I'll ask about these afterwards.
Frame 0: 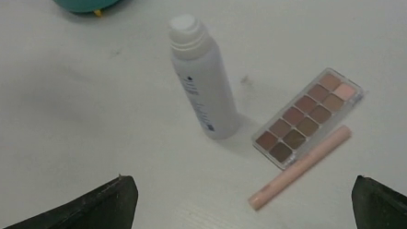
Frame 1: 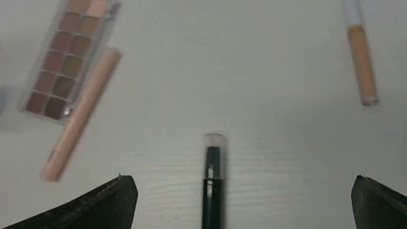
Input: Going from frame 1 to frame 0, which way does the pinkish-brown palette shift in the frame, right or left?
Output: right
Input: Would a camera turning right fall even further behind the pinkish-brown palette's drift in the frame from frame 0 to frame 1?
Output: yes
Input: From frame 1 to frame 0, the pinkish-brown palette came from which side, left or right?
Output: left
